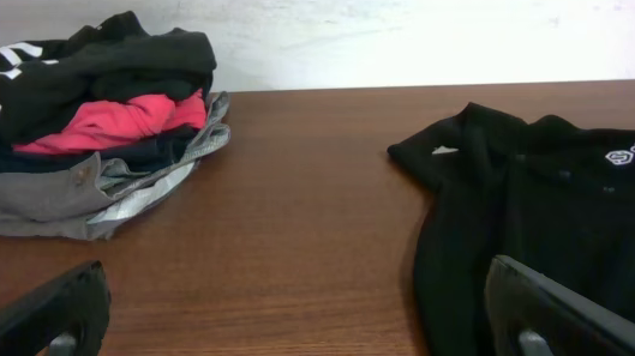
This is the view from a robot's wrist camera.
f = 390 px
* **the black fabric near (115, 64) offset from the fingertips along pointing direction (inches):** 11.6
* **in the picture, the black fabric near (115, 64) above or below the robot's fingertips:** above
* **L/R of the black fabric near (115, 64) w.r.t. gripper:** left
